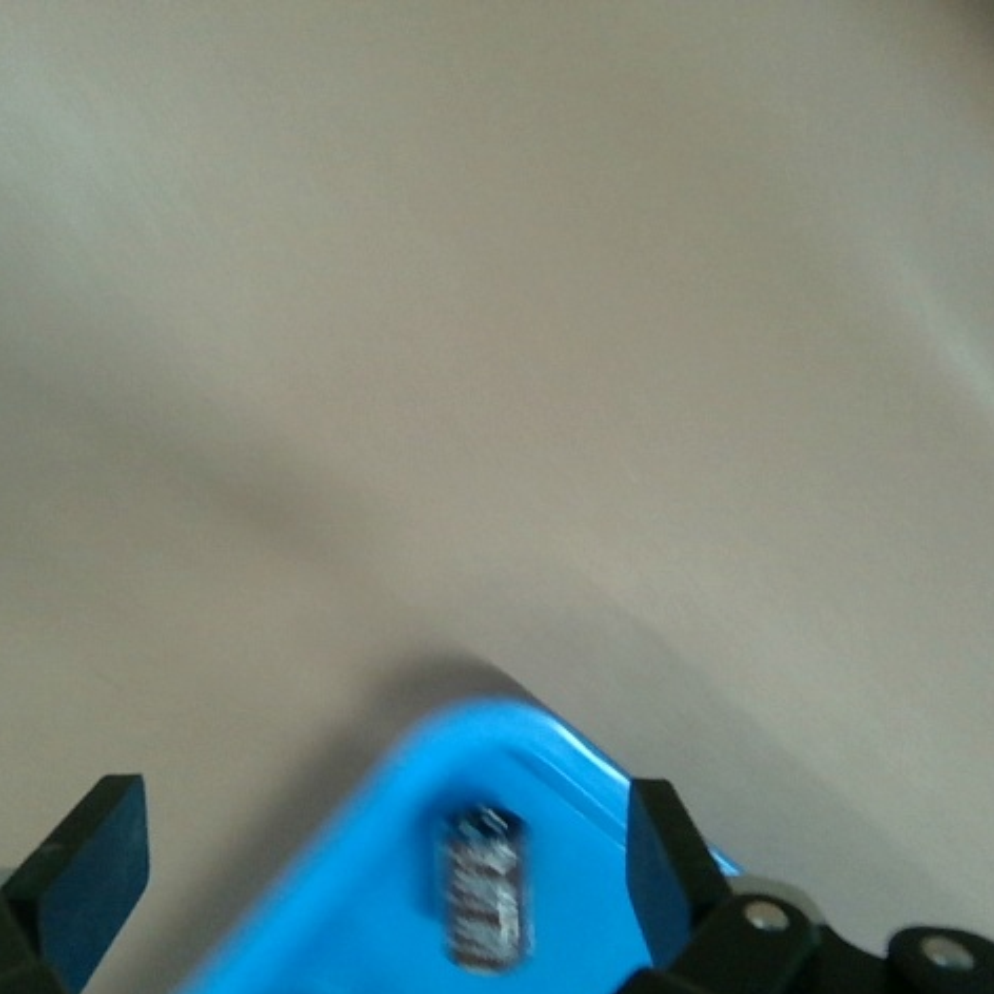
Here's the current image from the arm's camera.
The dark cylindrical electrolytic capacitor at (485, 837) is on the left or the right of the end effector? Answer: Relative to my fingers, the dark cylindrical electrolytic capacitor at (485, 837) is on my right.
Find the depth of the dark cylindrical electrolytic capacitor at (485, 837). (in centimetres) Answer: The z-distance from the camera to the dark cylindrical electrolytic capacitor at (485, 837) is 27.7 cm.
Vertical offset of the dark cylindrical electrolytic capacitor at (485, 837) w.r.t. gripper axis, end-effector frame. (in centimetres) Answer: The vertical component of the dark cylindrical electrolytic capacitor at (485, 837)'s offset from the gripper axis, in the wrist image, is 5.7 cm down.
